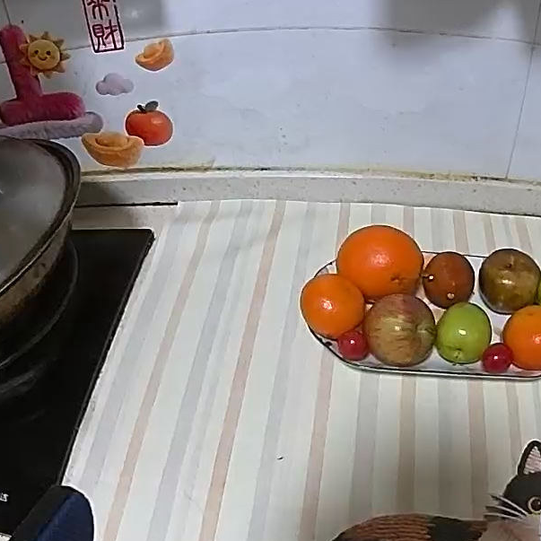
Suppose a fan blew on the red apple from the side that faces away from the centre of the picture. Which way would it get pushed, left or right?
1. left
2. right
1.
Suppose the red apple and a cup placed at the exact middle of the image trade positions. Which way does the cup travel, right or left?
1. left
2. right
2.
